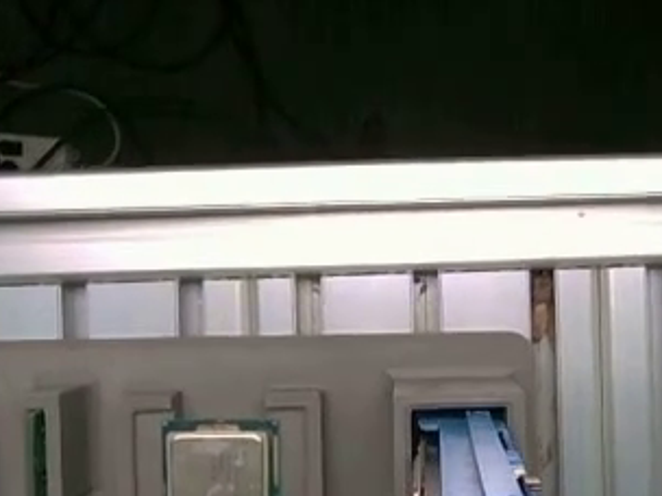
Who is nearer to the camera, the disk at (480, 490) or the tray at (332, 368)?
the disk
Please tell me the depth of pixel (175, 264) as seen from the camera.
301 millimetres
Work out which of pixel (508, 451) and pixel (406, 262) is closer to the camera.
pixel (508, 451)
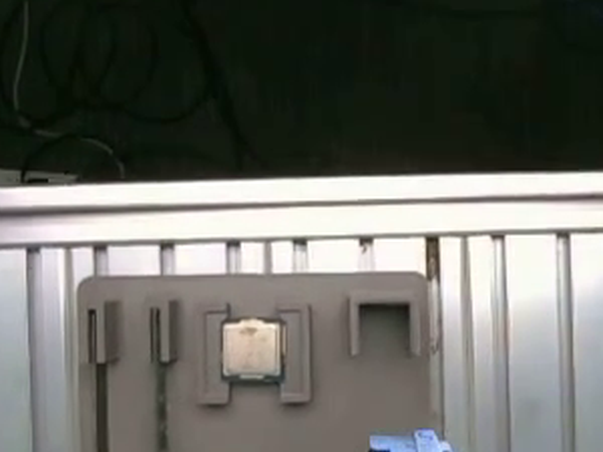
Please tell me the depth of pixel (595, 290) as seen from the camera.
464 millimetres
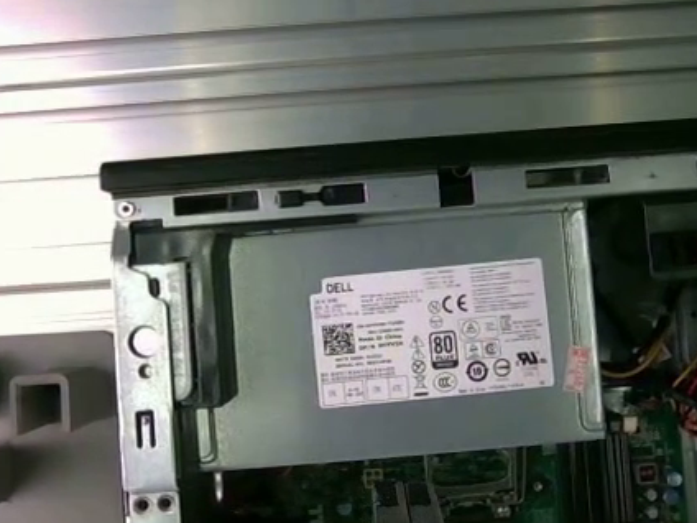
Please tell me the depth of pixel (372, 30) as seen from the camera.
381 millimetres
